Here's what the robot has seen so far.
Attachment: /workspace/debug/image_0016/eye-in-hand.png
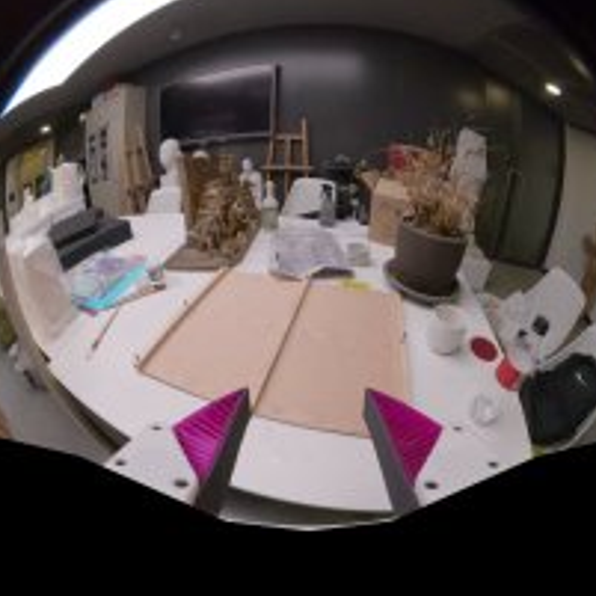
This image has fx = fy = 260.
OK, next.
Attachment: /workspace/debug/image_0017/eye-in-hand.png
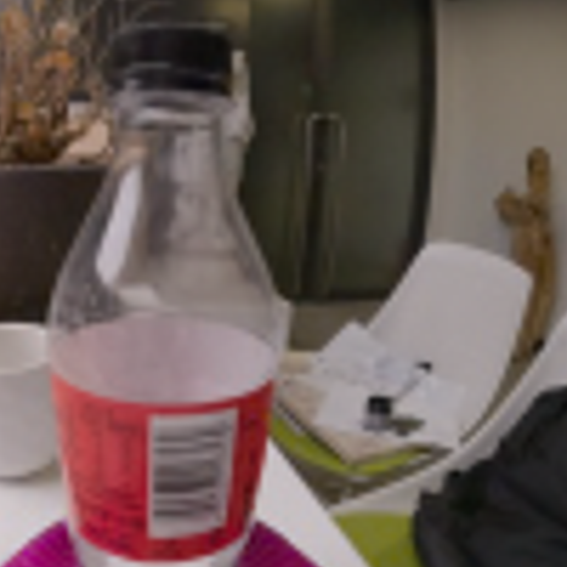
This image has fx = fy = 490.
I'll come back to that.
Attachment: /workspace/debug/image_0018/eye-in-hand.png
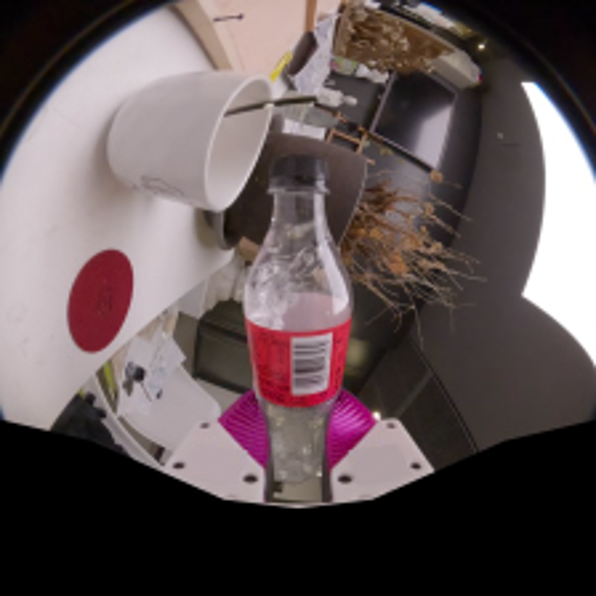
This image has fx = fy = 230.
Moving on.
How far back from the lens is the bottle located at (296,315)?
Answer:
About 87 millimeters.
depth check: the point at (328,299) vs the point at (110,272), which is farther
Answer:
The point at (110,272).
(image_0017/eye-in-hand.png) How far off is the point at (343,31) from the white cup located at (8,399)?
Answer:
About 3537 millimeters.
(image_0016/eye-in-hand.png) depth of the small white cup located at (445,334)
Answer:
About 491 millimeters.
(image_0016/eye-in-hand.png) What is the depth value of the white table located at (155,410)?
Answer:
About 403 millimeters.
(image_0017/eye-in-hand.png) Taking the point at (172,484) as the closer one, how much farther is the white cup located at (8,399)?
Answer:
About 168 millimeters.
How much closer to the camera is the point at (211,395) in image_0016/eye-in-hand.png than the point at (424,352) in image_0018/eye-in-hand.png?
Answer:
1960 millimeters.
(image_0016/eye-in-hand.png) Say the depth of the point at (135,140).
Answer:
About 2123 millimeters.
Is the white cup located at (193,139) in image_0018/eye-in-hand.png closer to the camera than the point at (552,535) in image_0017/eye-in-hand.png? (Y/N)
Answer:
Y.
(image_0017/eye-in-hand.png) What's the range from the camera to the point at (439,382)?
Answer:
About 1148 millimeters.
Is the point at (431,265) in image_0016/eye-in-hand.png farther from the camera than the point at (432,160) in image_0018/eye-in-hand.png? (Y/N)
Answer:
N.
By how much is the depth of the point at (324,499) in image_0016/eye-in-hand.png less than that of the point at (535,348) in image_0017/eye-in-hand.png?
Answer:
2813 millimeters.
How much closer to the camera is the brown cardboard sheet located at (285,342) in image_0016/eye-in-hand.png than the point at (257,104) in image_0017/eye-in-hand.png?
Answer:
2449 millimeters.
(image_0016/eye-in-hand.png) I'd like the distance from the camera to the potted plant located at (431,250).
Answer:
About 617 millimeters.
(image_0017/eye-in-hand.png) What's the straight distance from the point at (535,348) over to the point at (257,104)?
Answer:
About 2454 millimeters.
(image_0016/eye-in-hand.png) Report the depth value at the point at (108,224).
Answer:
About 1061 millimeters.
